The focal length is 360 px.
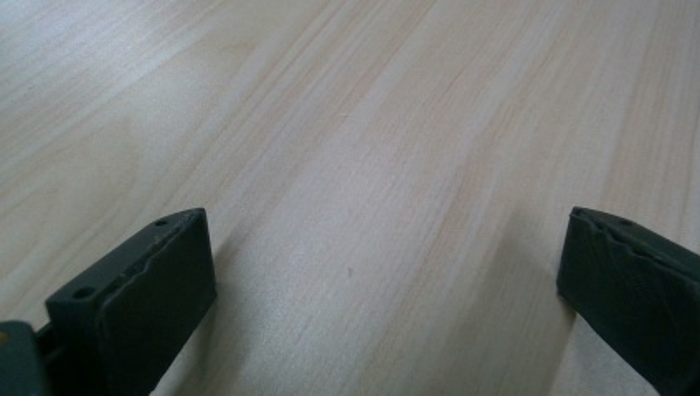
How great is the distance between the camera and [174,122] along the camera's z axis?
0.12 metres

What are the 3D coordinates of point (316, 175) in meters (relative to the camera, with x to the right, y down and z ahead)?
(-0.011, -0.007, 0.114)

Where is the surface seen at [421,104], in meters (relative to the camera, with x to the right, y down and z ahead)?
(0.025, -0.033, 0.127)

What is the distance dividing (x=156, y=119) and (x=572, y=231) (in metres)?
0.13

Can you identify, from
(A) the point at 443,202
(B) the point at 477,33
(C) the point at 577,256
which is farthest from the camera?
(B) the point at 477,33

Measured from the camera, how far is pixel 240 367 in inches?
3.51

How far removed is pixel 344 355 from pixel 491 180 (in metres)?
0.07

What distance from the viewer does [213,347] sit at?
0.09 meters

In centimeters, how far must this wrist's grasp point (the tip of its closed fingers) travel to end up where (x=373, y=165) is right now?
1.8

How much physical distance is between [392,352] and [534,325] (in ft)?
0.12

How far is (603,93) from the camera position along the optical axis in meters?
0.13

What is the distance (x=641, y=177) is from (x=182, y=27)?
0.17 m

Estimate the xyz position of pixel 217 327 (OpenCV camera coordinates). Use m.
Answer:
(-0.035, 0.034, 0.093)

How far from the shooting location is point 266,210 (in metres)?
0.11

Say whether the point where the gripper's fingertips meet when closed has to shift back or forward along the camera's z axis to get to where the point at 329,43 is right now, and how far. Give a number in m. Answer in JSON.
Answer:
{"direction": "forward", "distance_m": 0.027}

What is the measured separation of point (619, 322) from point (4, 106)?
0.19 meters

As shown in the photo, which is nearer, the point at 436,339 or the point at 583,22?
the point at 436,339

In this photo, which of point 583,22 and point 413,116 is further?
point 583,22

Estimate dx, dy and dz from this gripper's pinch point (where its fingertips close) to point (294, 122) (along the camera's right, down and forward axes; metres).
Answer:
(-0.029, -0.033, 0.010)

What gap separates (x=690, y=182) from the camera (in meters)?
0.11

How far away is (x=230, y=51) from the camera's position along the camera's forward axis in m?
0.14

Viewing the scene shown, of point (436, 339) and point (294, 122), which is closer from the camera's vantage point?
point (436, 339)

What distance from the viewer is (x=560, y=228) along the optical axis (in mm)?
106

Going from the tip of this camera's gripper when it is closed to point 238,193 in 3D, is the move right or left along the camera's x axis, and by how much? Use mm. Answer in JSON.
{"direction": "left", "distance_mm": 44}

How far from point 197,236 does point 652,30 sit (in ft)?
0.61

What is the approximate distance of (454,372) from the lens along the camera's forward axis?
89 millimetres

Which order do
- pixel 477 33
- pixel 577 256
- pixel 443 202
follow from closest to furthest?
pixel 577 256 < pixel 443 202 < pixel 477 33
